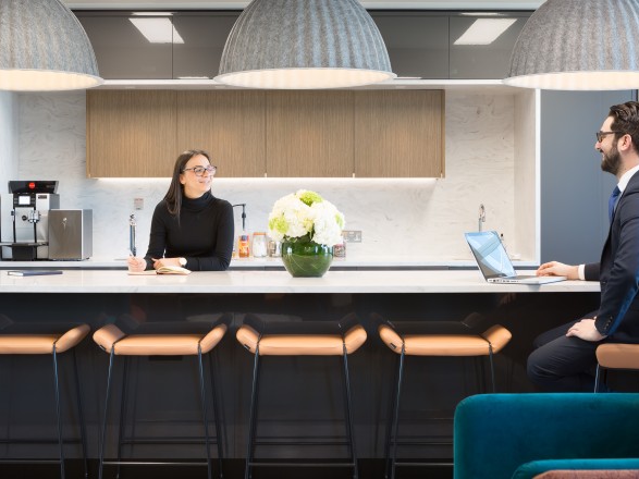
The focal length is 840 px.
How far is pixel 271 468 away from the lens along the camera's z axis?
143 inches

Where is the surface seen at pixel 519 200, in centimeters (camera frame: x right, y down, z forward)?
(145, -28, 605)

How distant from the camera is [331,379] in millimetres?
3549

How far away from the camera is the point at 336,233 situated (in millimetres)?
3572

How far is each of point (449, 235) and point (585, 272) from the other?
111 inches

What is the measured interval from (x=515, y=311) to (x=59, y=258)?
3309mm

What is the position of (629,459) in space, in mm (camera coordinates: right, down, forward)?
(569, 404, 1536)

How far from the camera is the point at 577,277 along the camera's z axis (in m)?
3.45

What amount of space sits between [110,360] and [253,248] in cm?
284

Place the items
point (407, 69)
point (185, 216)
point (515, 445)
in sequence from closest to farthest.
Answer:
point (515, 445)
point (185, 216)
point (407, 69)

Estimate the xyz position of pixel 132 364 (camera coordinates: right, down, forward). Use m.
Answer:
(-0.79, 0.53, 3.55)

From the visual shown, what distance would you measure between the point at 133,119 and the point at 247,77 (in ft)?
9.21

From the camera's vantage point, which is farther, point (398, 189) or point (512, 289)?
point (398, 189)

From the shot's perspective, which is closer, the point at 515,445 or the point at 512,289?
the point at 515,445

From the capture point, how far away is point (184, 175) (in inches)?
165

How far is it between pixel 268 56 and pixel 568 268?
1.55 m

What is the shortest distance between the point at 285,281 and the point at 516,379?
3.53ft

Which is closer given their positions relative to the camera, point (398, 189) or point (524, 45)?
point (524, 45)

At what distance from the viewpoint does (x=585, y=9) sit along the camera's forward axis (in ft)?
9.33

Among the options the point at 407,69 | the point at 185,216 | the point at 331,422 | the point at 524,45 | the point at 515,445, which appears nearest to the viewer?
the point at 515,445

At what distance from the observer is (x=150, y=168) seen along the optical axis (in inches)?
232

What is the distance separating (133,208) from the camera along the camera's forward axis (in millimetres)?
6188

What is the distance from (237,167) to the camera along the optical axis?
19.3 ft
